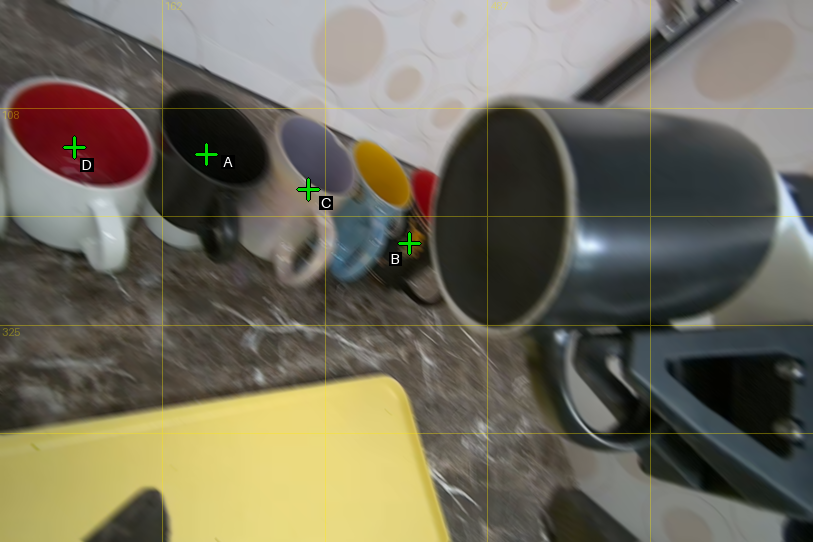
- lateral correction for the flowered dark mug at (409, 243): right
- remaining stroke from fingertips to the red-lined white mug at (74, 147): 10in
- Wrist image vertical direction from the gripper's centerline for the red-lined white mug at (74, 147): up
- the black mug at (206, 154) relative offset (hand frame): 5in left, 1in up, 12in forward
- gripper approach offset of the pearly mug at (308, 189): 11in
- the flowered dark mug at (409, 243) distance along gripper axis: 15in
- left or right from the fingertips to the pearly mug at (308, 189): left
